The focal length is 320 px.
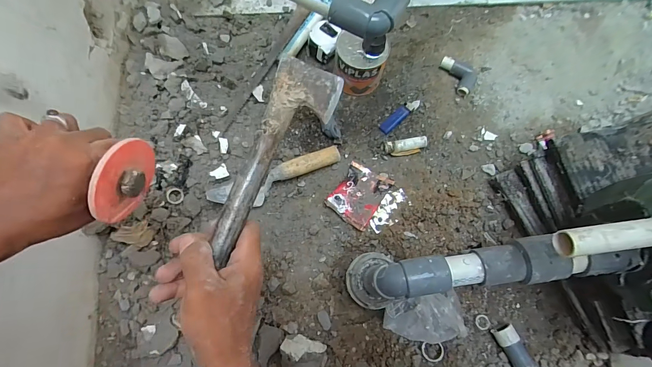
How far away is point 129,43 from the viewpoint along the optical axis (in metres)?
0.645

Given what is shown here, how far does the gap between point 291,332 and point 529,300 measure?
40.5cm

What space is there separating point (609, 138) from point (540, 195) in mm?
133

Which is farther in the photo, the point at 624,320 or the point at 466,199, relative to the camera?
the point at 466,199

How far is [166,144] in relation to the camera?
0.604 meters

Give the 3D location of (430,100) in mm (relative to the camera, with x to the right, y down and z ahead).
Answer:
(216, -173, 674)

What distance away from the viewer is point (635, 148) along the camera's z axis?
1.714 ft

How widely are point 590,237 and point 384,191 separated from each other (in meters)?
0.351

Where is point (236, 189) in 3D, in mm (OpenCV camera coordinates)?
(-79, 5, 286)

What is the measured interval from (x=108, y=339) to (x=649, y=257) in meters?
0.720

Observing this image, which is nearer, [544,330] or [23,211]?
[23,211]

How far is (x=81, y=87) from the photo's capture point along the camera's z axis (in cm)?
50.9

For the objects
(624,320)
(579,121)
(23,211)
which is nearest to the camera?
(23,211)

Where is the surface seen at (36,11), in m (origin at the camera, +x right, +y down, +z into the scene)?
(-0.390, -0.231, 0.437)

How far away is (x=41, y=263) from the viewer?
40.4 centimetres

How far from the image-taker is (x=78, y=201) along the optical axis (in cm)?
25.5

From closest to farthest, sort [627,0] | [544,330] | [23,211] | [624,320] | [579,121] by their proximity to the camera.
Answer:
[23,211], [624,320], [544,330], [579,121], [627,0]

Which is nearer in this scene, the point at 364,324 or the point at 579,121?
the point at 364,324

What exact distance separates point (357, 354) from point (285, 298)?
14.3 cm

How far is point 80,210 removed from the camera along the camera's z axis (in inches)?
10.16

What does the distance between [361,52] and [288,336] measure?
1.662 ft

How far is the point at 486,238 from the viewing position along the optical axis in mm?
580

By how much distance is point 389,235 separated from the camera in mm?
580
